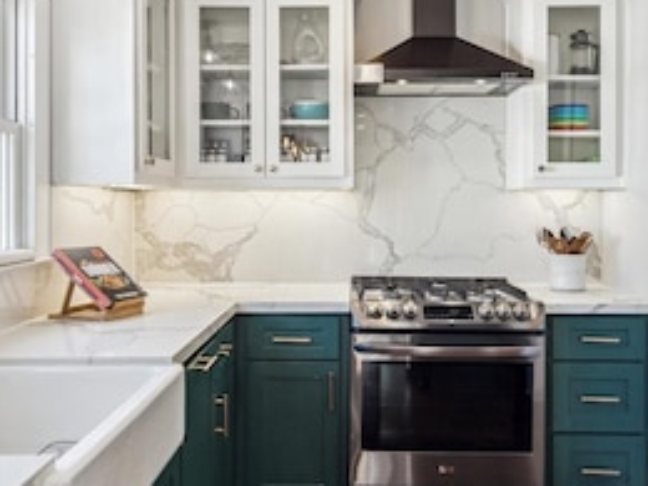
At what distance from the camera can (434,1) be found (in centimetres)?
320

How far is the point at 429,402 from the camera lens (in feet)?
8.93

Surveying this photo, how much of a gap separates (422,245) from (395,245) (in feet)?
0.44

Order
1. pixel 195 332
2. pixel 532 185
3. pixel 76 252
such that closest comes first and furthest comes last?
pixel 195 332 < pixel 76 252 < pixel 532 185

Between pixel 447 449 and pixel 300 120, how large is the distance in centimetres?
153

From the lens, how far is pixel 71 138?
259 cm

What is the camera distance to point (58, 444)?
1.74 metres

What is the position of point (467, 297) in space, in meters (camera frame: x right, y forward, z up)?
(0.59, 2.80, -0.22)

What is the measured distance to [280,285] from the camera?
335 cm

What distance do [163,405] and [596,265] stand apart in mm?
2401

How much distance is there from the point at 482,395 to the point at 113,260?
5.19 ft

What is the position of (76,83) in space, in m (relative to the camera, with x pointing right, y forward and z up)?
(-0.91, 2.57, 0.60)

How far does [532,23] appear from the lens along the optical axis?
2.98 metres

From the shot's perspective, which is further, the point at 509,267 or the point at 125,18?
the point at 509,267

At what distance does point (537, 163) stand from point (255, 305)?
54.9 inches

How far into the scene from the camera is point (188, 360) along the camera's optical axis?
6.52 feet

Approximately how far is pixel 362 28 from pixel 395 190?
823mm

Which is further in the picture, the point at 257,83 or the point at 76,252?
the point at 257,83

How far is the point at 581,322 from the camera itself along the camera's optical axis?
274cm

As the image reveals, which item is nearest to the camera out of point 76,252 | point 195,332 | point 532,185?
point 195,332

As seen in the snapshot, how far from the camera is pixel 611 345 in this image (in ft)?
8.98

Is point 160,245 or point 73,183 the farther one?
point 160,245

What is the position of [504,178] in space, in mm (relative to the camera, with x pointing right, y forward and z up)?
(885, 3321, 321)
